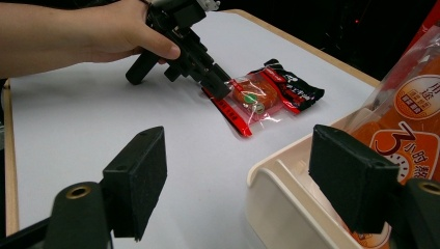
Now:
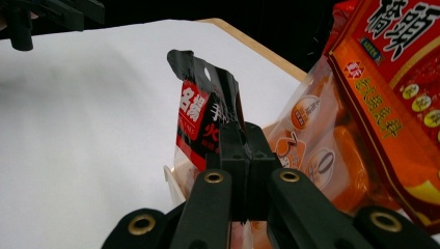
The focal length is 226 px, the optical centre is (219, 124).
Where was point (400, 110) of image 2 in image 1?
out of view
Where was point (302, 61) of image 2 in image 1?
hidden
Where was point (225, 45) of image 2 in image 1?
[255, 34]
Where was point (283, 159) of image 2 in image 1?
[392, 156]
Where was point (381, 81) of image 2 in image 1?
out of view
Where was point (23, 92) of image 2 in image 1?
[44, 85]
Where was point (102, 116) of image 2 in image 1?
[136, 111]
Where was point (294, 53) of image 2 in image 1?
hidden
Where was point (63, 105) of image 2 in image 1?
[91, 99]
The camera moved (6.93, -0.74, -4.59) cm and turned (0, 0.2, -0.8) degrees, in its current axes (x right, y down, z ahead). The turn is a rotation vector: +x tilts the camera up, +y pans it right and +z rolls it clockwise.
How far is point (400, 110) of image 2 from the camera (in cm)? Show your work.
Same point in image 1: out of view, so can't triangulate
Depth by eye: about 12.5 cm
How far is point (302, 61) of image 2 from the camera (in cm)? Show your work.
Same point in image 1: hidden, so can't triangulate
Depth by eye: about 167.7 cm
